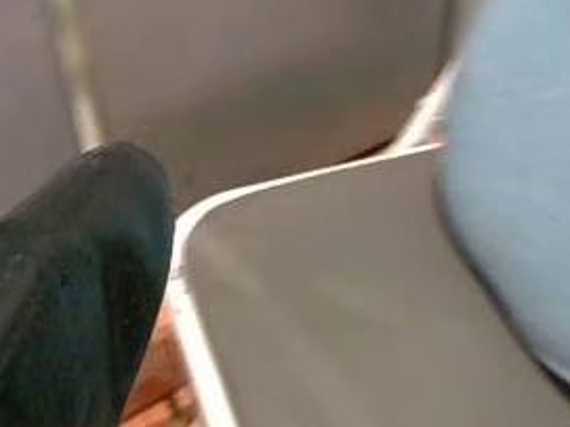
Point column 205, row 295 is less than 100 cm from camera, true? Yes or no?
Yes.
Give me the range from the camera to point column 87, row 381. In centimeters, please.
8.0 cm.
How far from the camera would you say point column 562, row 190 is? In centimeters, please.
44.0 cm.
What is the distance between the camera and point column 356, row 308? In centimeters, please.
53.8 cm.
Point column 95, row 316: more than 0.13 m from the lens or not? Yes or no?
No.
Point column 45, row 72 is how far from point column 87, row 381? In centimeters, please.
63.6 cm.
